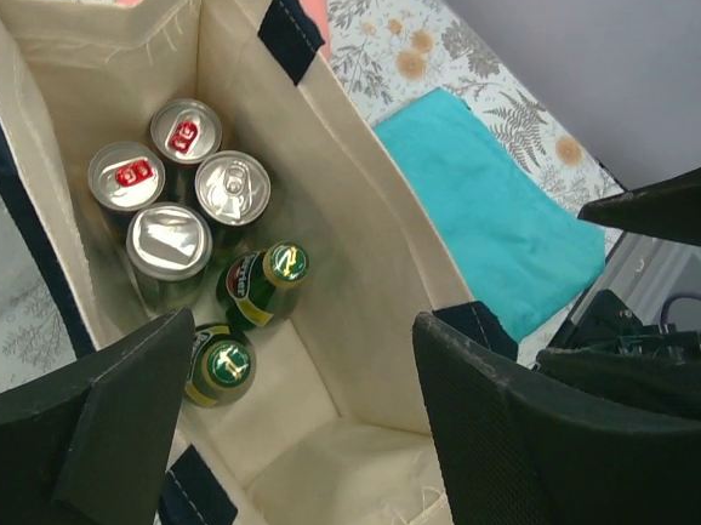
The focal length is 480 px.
Which vertical direction in the frame gets the green Perrier bottle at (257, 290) over to the bag at (321, 457)?
Down.

Is the green Perrier bottle located right or left of the gripper in the camera view?
Left.

Need to move the gripper away from the bag at (321, 457) — which way sideways should it go?
Left.

